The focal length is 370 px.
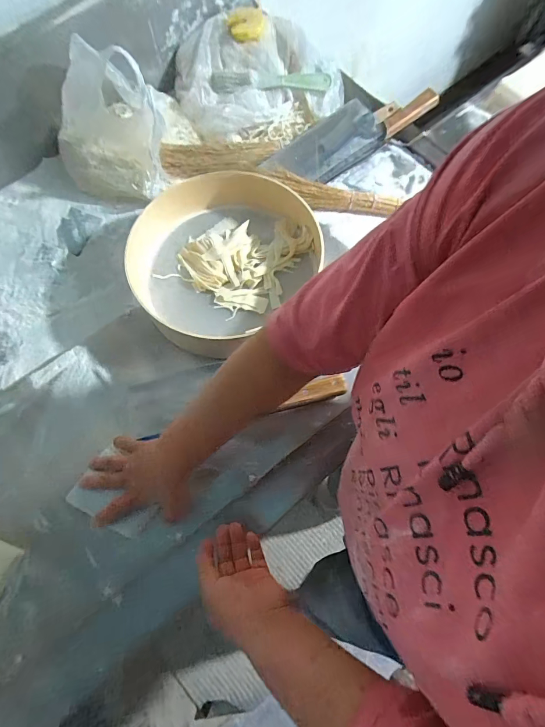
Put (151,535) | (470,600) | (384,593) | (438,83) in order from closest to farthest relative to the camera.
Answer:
1. (470,600)
2. (384,593)
3. (151,535)
4. (438,83)

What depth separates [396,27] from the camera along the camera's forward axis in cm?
117.9

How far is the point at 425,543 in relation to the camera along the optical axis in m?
0.22

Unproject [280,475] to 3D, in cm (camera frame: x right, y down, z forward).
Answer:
(1.3, 16.7, 53.7)

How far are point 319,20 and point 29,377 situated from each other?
109.7 cm

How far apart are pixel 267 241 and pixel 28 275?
42.1 cm

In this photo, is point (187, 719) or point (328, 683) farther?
point (187, 719)

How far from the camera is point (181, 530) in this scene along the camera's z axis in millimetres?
501

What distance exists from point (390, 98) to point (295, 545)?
1613 mm

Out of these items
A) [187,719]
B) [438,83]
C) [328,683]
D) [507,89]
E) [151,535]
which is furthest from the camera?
[438,83]

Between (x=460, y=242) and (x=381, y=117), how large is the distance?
618mm

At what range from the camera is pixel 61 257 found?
0.66 metres

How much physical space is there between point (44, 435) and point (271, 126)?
0.67 metres

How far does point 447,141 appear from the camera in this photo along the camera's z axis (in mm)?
1233

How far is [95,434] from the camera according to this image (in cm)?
55.1

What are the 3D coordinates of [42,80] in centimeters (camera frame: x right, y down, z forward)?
(-38.2, -46.9, 64.0)

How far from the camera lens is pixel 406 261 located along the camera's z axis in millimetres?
251

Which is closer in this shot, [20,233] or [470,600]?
[470,600]

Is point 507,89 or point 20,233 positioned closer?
point 20,233

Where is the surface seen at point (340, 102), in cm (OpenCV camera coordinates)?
(13.0, -49.0, 71.5)

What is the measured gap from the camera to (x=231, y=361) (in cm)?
39.4

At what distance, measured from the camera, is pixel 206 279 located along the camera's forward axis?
1.957 ft

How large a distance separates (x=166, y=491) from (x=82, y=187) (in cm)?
57.3
